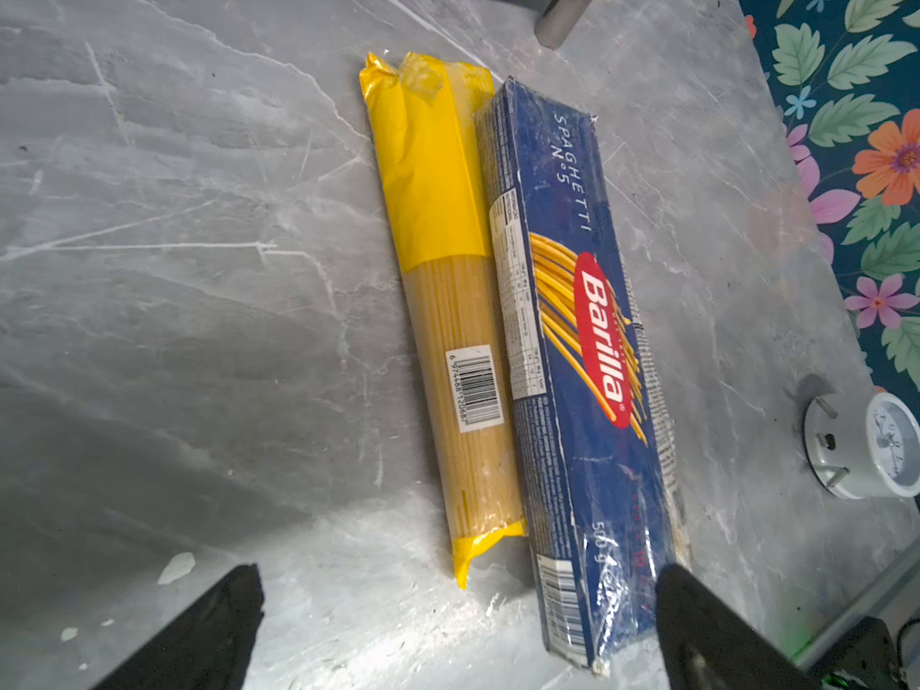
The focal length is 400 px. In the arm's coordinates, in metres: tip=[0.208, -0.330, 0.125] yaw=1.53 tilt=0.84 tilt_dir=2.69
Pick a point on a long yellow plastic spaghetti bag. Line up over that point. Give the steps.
Long yellow plastic spaghetti bag: pixel (422, 98)
Going straight down, the gripper lands at: (357, 537)
Gap right in the image ≈ 0.013 m
Gap up in the image ≈ 0.218 m
Image right, in the arm's axes = (cos(yaw), sin(yaw)) = (cos(1.53), sin(1.53)) = (0.041, 0.999)
Image up, in the arm's axes = (-sin(yaw), cos(yaw)) = (-0.999, 0.041)
Move = gap right × image right + gap up × image up = 0.013 × (0.041, 0.999) + 0.218 × (-0.999, 0.041) = (-0.217, 0.022) m
Target = tip + move = (0.208, -0.330) + (-0.217, 0.022) = (-0.009, -0.308) m
Distance to move = √((-0.217)² + 0.022²) = 0.218 m
Lined up before the move (within 0.02 m)? 0.218 ≥ 0.02, so no
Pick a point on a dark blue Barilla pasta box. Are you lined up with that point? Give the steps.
Dark blue Barilla pasta box: pixel (583, 377)
Going straight down, the gripper lands at: (357, 537)
Gap right in the image ≈ 0.082 m
Gap up in the image ≈ 0.066 m
Image right, in the arm's axes = (cos(yaw), sin(yaw)) = (cos(1.53), sin(1.53)) = (0.041, 0.999)
Image up, in the arm's axes = (-sin(yaw), cos(yaw)) = (-0.999, 0.041)
Move = gap right × image right + gap up × image up = 0.082 × (0.041, 0.999) + 0.066 × (-0.999, 0.041) = (-0.063, 0.085) m
Target = tip + move = (0.208, -0.330) + (-0.063, 0.085) = (0.145, -0.245) m
Distance to move = √((-0.063)² + 0.085²) = 0.106 m
Lined up (within 0.02 m)? 0.106 ≥ 0.02, so no
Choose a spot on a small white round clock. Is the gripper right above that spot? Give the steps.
Small white round clock: pixel (865, 442)
Going straight down, the gripper lands at: (357, 537)
Gap right in the image ≈ 0.388 m
Gap up in the image ≈ 0.052 m
Image right, in the arm's axes = (cos(yaw), sin(yaw)) = (cos(1.53), sin(1.53)) = (0.041, 0.999)
Image up, in the arm's axes = (-sin(yaw), cos(yaw)) = (-0.999, 0.041)
Move = gap right × image right + gap up × image up = 0.388 × (0.041, 0.999) + 0.052 × (-0.999, 0.041) = (-0.036, 0.390) m
Target = tip + move = (0.208, -0.330) + (-0.036, 0.390) = (0.172, 0.060) m
Distance to move = √((-0.036)² + 0.390²) = 0.392 m
Lined up (within 0.02 m)? 0.392 ≥ 0.02, so no
